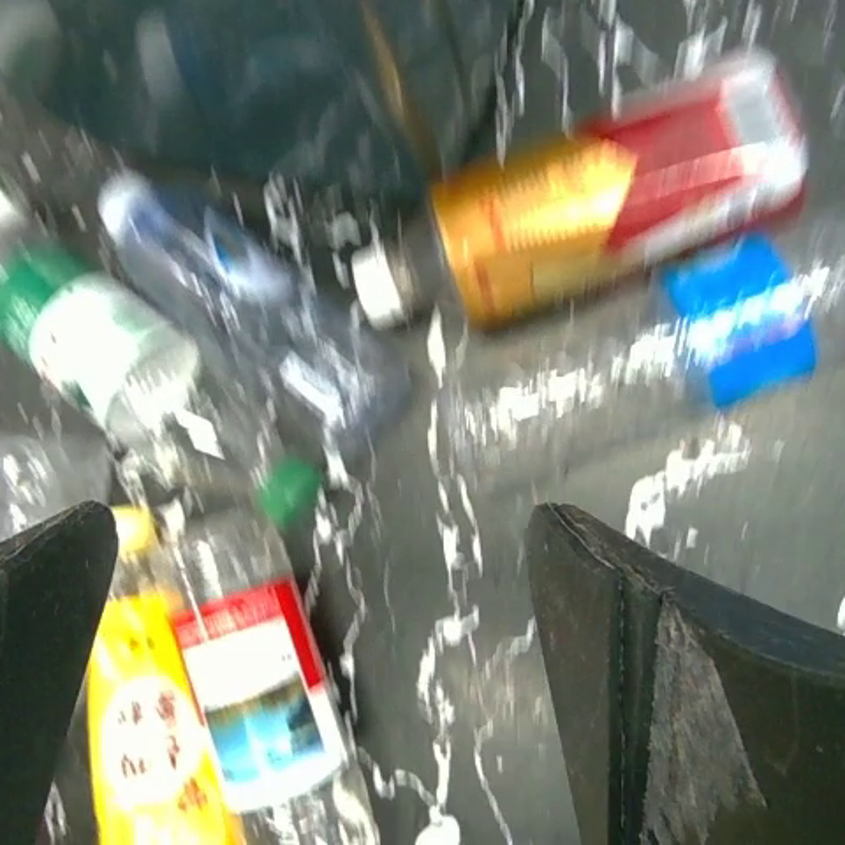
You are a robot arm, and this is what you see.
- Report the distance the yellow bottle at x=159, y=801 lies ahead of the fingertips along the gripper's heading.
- 0.3 in.
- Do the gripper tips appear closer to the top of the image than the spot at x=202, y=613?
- Yes.
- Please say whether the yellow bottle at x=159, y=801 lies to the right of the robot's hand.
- no
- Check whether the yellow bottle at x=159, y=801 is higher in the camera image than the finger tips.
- No.
